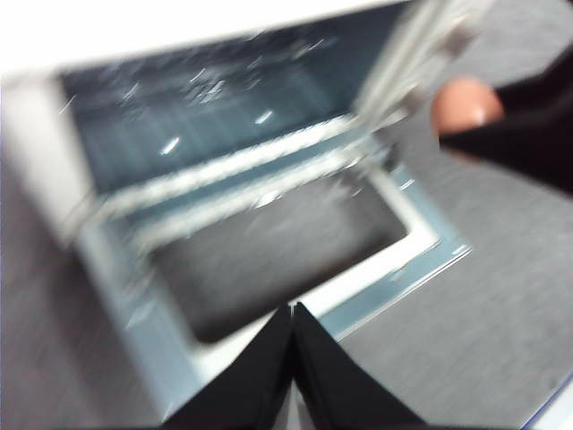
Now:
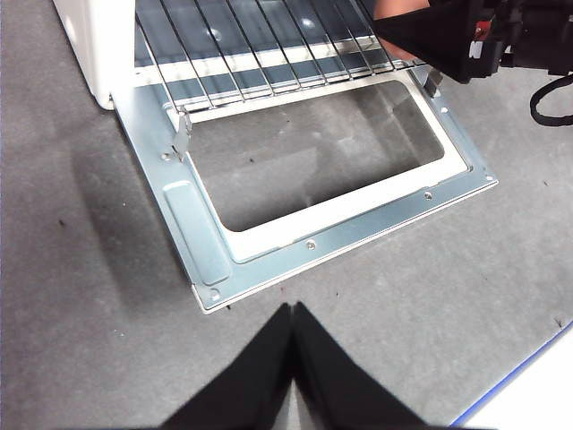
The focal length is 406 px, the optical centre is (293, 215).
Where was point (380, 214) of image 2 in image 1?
[348, 307]
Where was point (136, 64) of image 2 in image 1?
[95, 203]
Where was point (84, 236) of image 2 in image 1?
[60, 372]
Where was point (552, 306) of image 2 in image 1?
[544, 367]
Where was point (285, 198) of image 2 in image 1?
[256, 297]
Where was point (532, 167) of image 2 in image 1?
[508, 220]
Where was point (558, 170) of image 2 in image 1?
[535, 218]
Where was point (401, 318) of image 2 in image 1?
hidden
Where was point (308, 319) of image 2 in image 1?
on the gripper
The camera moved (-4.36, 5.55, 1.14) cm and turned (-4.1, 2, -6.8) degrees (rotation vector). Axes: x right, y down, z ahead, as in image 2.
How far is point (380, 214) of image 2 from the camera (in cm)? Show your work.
Match in image 1: (348, 307)
Lens distortion: small
With the camera's turn undone = (348, 307) rotated by (4.1, -2, 6.8) degrees = (324, 282)
Parallax in y = 282 - 214 = 68 px
Pixels from centre = 282 - 215 = 67 px
Depth = (focal length * move down - pixels from centre * move ahead) / parallax = (406 * 5.55 - 67 * 1.14) / 68 = (2253.3 - 76.38) / 68 = 2176.92 / 68 = 32.0 cm
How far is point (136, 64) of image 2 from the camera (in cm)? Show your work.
Match in image 1: (95, 203)
Lens distortion: small
With the camera's turn undone = (95, 203) rotated by (4.1, -2, 6.8) degrees = (80, 149)
Parallax in y = 149 - 64 = 85 px
Pixels from centre = 149 - 215 = -66 px
Depth = (focal length * move down - pixels from centre * move ahead) / parallax = (406 * 5.55 - (-66) * 1.14) / 85 = (2253.3 - (-75.24)) / 85 = 2328.54 / 85 = 27.4 cm
